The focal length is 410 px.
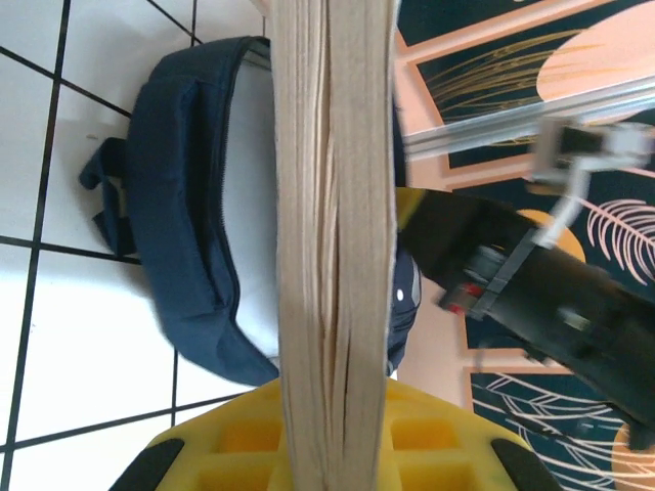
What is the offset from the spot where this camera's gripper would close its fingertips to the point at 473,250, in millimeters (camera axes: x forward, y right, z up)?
(133, 82, 33)

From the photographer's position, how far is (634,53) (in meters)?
0.59

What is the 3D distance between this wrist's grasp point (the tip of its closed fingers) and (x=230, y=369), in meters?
0.22

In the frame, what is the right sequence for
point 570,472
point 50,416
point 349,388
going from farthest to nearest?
1. point 570,472
2. point 50,416
3. point 349,388

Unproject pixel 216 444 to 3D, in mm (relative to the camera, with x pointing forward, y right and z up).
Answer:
(63, -17, -31)

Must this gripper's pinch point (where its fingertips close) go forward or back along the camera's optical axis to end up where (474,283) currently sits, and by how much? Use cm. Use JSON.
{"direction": "forward", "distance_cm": 13.0}

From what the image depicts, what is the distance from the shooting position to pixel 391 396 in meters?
0.08

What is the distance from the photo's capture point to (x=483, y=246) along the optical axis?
8.81 inches

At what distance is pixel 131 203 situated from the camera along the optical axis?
0.24m

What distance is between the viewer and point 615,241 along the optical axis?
664mm

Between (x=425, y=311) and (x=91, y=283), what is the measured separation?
2.092 feet

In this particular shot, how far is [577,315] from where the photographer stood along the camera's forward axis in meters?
0.21

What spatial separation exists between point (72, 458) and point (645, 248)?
0.79m

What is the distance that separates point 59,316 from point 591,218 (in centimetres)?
76.4

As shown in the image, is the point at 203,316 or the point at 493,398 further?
the point at 493,398

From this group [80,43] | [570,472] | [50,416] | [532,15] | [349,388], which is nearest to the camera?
[349,388]

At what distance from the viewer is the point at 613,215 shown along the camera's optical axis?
671 mm

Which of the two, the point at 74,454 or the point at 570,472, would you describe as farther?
the point at 570,472

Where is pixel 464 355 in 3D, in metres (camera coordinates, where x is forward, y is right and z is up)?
(0.730, 0.251, -0.195)

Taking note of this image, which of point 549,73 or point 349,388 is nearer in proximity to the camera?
point 349,388

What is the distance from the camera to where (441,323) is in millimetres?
757

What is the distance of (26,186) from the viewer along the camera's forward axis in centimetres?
21.4

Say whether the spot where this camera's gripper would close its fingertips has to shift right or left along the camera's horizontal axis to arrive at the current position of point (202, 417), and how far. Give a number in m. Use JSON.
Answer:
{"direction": "left", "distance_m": 0.023}

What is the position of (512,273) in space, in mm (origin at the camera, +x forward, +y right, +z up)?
(219, 101, -14)

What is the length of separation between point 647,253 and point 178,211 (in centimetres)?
72.7

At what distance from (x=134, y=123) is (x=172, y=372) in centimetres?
16.9

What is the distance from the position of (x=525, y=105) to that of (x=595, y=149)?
0.59 m
